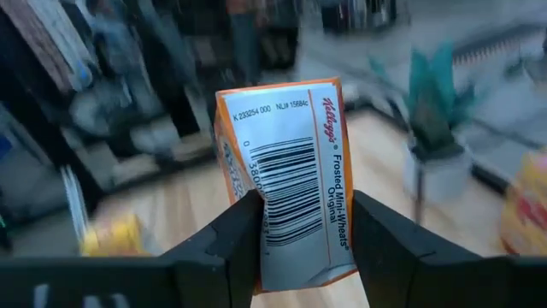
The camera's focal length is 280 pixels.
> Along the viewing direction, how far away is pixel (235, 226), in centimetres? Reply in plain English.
I'd say 7 cm.
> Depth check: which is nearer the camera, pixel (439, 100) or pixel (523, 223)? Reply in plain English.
Pixel (523, 223).
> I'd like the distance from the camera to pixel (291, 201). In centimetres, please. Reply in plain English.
Close to 9 cm.
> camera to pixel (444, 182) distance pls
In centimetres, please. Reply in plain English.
Somewhere near 44 cm.
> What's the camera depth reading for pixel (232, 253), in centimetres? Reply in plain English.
Maybe 6 cm.
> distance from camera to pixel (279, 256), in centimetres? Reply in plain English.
Looks like 10 cm.
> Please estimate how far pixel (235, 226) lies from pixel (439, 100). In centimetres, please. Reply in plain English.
Just about 43 cm.
